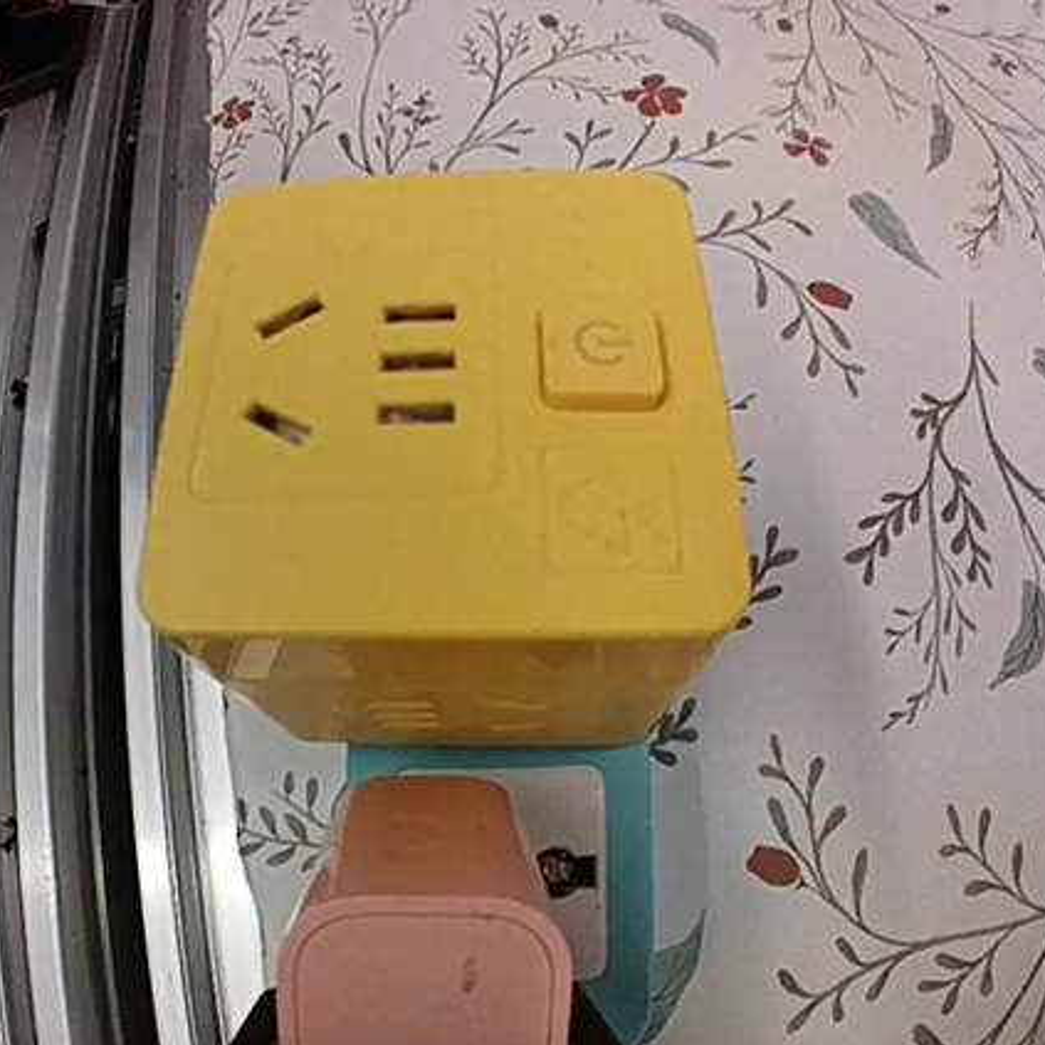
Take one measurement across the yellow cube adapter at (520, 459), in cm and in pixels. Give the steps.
Actual size: about 5.8 cm
Opposite edges: (159, 459), (732, 459)
Size in pixels = 732 - 159 = 573 px
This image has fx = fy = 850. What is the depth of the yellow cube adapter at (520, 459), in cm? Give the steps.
Depth = focal length * actual size / size in pixels = 850 * 5.8 / 573 = 8.6 cm
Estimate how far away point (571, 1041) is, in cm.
7.8
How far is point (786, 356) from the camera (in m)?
0.176
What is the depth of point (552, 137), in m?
0.208
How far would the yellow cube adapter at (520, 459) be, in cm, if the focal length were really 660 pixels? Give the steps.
Depth = focal length * actual size / size in pixels = 660 * 5.8 / 573 = 6.7 cm
